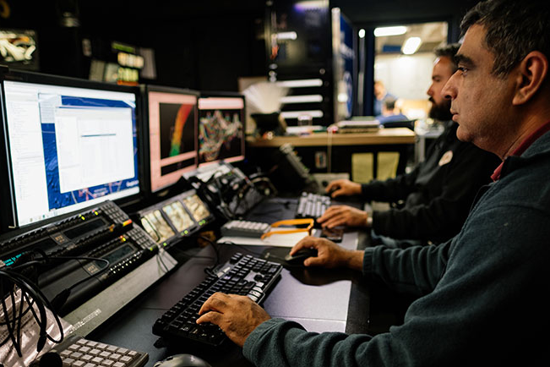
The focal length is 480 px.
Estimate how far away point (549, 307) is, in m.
0.691
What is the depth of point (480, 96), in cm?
92.6
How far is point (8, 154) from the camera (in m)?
0.977
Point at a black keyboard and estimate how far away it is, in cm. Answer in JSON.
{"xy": [223, 282], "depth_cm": 115.2}
